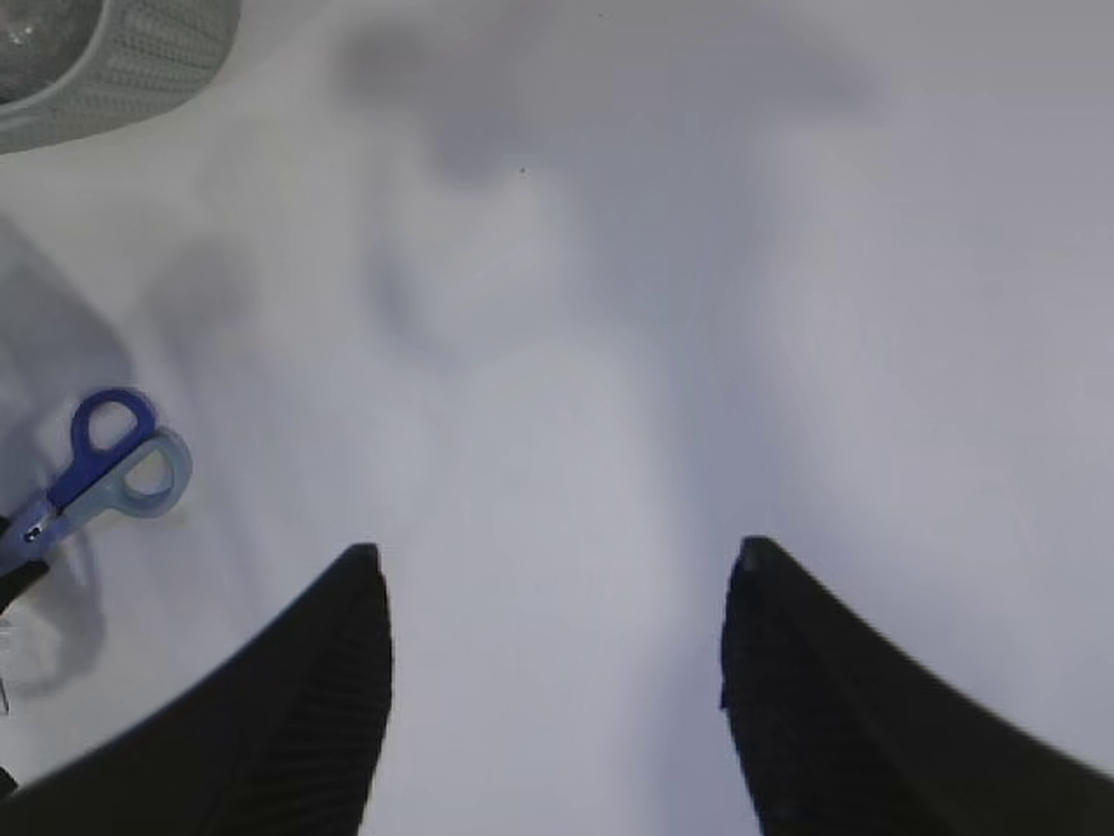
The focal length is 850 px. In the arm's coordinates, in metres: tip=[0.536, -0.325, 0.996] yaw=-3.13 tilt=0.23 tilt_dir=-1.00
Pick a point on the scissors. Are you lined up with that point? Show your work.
Scissors: at (96, 472)
Where the gripper would land: (609, 334)
Gap right in the image ~ -0.196 m
Gap up in the image ~ -0.055 m
Image right, in the arm's axes = (cos(yaw), sin(yaw)) = (cos(-3.13), sin(-3.13)) = (-1.000, -0.012)
Image up, in the arm's axes = (-sin(yaw), cos(yaw)) = (0.012, -1.000)
Move = gap right * image right + gap up * image up = -0.196 * (-1.000, -0.012) + (-0.055) * (0.012, -1.000) = (0.195, 0.057) m
Goal = tip + move = (0.536, -0.325) + (0.195, 0.057) = (0.731, -0.268) m
Length of the move = sqrt(0.195**2 + 0.057**2) = 0.203 m
Lined up (within 0.02 m)? 0.203 >= 0.02, so no
